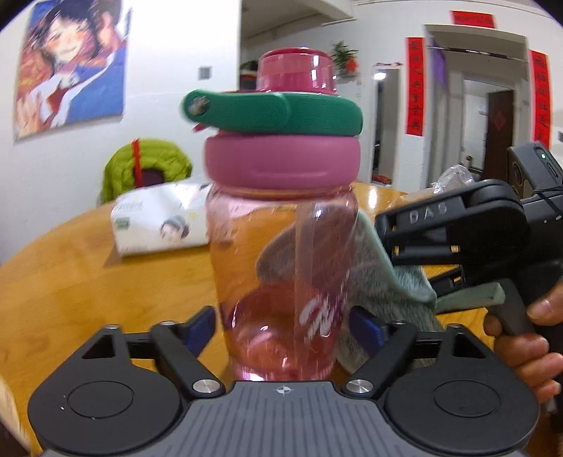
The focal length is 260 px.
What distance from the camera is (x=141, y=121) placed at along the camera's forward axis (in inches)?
48.57

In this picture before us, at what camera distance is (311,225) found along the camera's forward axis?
94mm

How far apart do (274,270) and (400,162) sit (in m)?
2.766

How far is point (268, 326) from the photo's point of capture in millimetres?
111

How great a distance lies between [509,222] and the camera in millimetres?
104

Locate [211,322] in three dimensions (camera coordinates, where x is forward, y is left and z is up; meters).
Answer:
(0.121, 0.036, -0.037)

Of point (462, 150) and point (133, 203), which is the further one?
point (462, 150)

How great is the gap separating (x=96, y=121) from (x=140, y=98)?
0.292 metres

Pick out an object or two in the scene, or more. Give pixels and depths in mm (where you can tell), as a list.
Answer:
- towel (383, 277)
- clear pink bottle (281, 253)
- white tissue pack (158, 225): 298 mm
- round wooden table (70, 281): 245 mm
- chair (144, 165): 1180 mm

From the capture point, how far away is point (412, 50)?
1834 mm

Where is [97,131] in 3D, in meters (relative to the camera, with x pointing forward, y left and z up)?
(1.058, 1.035, 0.639)

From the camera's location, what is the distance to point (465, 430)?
0.118ft

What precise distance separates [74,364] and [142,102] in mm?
1627

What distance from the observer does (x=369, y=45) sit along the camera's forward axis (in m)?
2.095

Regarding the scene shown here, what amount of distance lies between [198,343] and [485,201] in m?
0.159

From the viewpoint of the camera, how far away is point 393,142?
8.092 ft

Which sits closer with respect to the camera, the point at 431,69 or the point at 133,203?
the point at 133,203

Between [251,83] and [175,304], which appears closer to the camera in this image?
[175,304]
